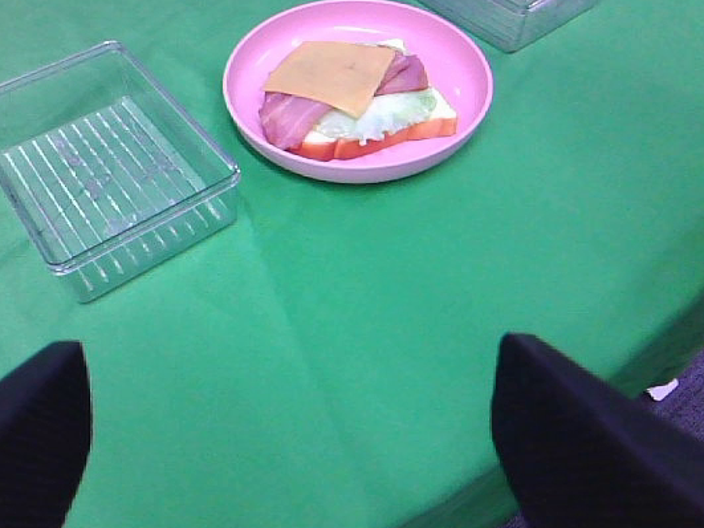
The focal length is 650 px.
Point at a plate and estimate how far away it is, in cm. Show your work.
Pixel: (452, 57)
Opposite edges: (223, 90), (492, 90)
Span in the image = 492 - 223 = 269 px
Physical span: about 20.5 cm
Distance from the camera = focal length * physical span / span in the image = 650 * 20.5 / 269 = 49.5 cm
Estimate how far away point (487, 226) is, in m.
0.452
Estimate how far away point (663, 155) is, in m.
0.489
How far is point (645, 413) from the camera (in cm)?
9.0
